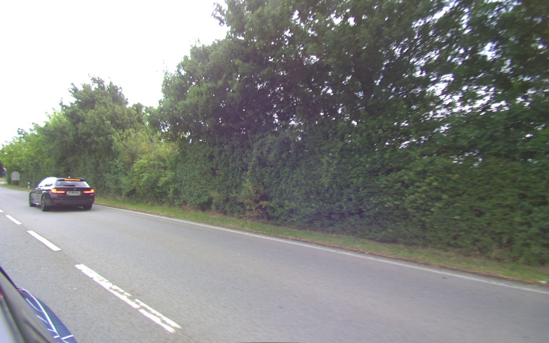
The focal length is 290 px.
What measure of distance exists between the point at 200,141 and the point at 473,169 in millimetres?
9835

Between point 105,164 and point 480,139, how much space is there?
20206 mm

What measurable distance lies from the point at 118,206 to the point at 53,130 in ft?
45.4

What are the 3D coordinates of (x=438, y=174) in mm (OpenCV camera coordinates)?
(3677, 86, 6233)

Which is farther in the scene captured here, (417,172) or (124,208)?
(124,208)

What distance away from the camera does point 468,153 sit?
6111mm

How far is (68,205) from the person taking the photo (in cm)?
1132

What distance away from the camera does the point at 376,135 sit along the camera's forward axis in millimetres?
7121

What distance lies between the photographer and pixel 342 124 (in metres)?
7.70

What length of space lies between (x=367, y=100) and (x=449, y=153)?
2.20 meters

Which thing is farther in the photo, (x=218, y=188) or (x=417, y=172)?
(x=218, y=188)

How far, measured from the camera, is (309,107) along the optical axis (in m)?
8.56

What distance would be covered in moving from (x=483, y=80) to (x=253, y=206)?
311 inches

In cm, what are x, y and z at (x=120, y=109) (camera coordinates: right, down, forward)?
(-979, -392, 1871)

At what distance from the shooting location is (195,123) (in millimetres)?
12025

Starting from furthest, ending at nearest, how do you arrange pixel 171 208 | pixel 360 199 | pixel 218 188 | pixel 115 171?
1. pixel 115 171
2. pixel 171 208
3. pixel 218 188
4. pixel 360 199

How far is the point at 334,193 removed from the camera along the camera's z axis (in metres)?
8.14

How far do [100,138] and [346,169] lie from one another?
15825 millimetres

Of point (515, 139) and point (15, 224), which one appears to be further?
point (15, 224)

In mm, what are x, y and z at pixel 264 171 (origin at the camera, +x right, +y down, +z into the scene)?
(-203, 17, 10103)

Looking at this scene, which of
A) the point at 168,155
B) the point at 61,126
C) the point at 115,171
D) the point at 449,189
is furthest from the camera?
the point at 61,126

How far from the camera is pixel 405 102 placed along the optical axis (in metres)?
6.77

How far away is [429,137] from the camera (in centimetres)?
656
